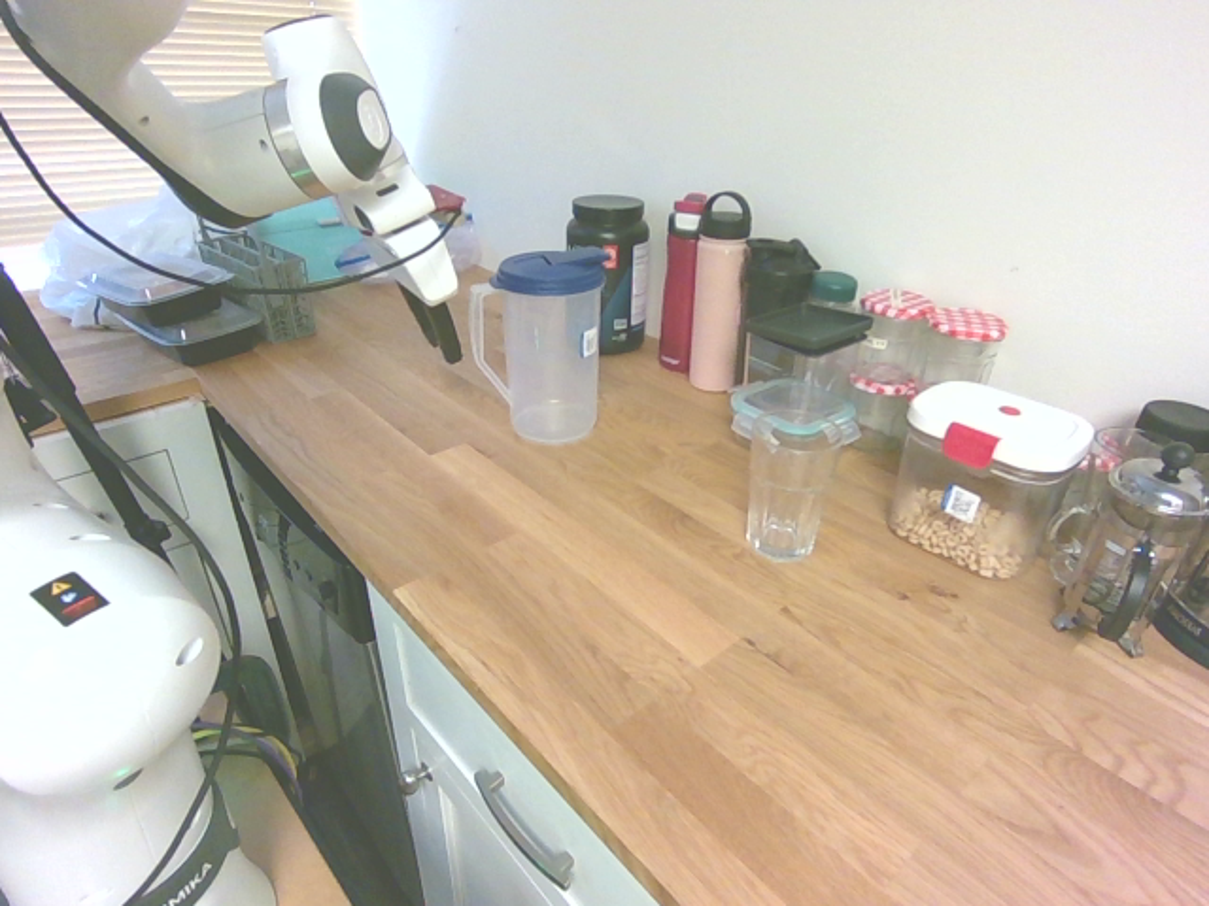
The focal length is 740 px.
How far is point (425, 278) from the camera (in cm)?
71.1
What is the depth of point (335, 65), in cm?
62.3
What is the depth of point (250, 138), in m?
0.590
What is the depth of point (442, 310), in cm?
79.4
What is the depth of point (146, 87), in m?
0.528
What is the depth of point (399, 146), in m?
0.718
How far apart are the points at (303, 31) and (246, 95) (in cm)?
7.9
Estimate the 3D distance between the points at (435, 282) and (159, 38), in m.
0.308
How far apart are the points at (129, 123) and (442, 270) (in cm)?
27.0
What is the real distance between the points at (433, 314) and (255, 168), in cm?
23.0
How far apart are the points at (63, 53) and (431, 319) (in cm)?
38.9
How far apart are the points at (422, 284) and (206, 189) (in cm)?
19.1
